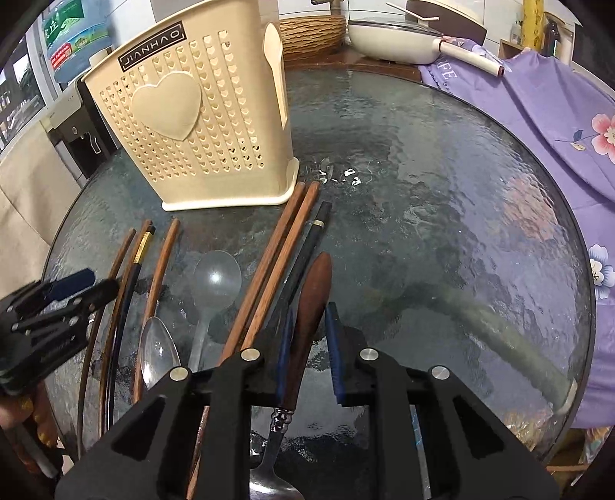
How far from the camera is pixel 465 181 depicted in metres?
0.187

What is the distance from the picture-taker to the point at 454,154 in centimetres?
21.3

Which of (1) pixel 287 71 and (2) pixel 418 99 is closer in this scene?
(2) pixel 418 99

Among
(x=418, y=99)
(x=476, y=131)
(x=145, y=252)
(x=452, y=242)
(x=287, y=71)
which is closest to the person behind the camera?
(x=452, y=242)

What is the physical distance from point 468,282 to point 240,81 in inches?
7.39

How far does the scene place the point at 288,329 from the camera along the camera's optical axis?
0.313 ft

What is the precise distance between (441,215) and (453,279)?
0.184 feet

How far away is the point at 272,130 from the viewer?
13.7 cm

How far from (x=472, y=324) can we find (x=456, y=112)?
34.5 cm

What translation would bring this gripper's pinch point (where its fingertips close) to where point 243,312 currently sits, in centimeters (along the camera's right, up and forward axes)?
(-3.8, -0.1, 0.2)

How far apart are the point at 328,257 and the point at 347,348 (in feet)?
0.237

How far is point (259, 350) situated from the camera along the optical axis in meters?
0.081

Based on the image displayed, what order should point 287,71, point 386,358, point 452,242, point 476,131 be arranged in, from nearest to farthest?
point 386,358, point 452,242, point 476,131, point 287,71

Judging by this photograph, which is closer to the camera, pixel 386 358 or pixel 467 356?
pixel 386 358

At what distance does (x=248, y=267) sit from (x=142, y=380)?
112 millimetres

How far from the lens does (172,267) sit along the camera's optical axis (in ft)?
0.537

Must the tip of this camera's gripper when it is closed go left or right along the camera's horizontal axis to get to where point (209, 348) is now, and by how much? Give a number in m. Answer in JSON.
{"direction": "left", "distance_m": 0.060}

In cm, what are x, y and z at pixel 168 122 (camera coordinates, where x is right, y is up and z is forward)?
(-9.2, 8.4, 12.1)

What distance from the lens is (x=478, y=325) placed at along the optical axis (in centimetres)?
11.6

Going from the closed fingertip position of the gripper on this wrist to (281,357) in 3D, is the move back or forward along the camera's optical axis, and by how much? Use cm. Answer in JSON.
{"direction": "back", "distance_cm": 5.2}

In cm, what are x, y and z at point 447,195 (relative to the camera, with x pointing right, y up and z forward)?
(12.3, 4.7, 17.8)

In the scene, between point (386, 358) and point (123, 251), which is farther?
point (123, 251)

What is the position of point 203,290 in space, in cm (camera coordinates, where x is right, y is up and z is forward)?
(-7.0, -2.8, 14.8)

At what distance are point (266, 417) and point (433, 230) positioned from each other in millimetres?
167

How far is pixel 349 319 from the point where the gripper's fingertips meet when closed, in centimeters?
2.4

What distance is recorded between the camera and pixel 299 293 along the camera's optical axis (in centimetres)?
14.1

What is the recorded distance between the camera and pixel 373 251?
0.508ft
